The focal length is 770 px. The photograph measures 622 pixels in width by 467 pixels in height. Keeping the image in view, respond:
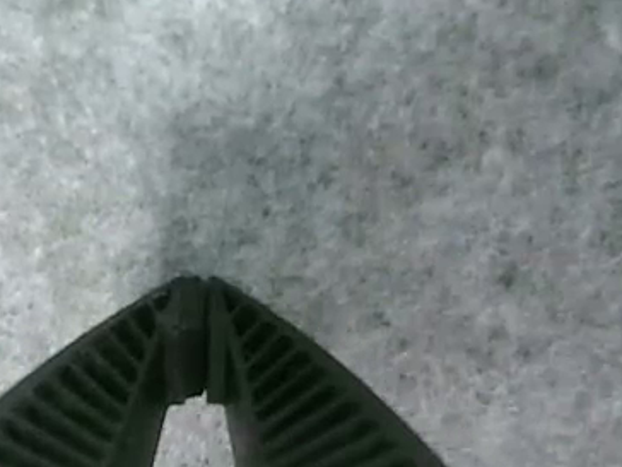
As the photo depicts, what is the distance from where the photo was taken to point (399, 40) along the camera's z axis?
0.113 m

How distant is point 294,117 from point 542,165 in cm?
3.9

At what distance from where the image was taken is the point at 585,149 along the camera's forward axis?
0.121m

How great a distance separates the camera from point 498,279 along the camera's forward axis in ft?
0.421

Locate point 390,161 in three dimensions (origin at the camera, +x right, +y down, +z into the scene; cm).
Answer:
(1.2, -1.1, 12.0)

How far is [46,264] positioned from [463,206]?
0.068 metres

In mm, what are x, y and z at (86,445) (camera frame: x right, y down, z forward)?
(-27, 26, 94)

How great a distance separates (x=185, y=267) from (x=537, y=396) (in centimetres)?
6.4

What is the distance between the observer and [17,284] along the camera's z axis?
12.5 centimetres

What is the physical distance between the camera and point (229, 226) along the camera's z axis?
0.123 m

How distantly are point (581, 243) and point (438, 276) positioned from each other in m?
0.023

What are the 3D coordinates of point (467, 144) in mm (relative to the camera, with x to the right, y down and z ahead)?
(24, -14, 120)

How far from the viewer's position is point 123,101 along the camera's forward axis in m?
0.115

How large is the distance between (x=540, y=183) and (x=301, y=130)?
1.50 inches

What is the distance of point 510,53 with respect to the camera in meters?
0.115

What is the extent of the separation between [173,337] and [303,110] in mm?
39

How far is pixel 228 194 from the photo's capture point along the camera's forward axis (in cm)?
12.1

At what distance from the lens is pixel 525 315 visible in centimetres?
13.1
